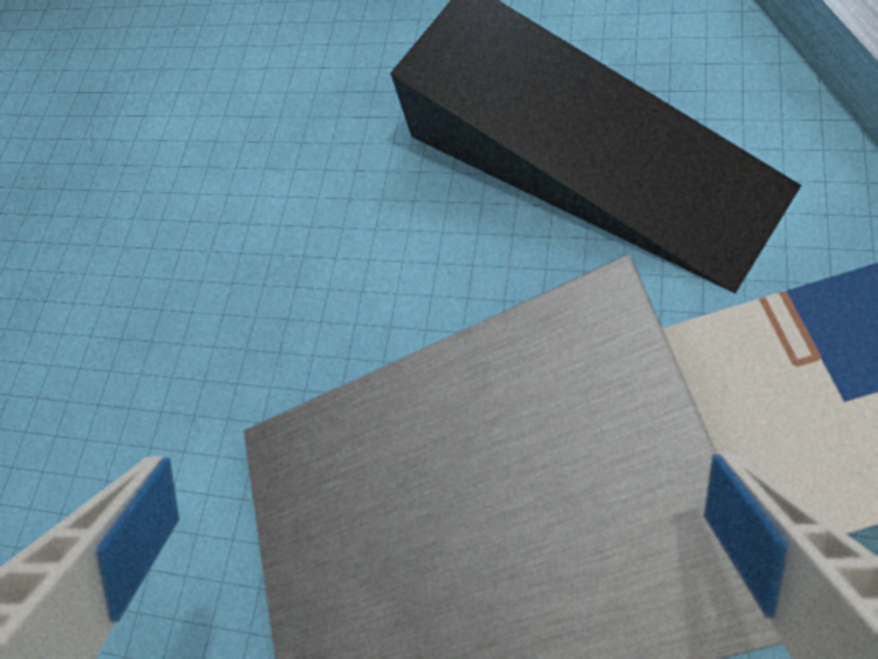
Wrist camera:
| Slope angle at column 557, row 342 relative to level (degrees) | 17 deg |
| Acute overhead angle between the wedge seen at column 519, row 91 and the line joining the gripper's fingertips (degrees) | 36 deg |
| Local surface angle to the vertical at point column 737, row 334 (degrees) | 90 deg |
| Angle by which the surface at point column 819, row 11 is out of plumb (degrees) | 0 deg |
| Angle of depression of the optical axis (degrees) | 65 deg |
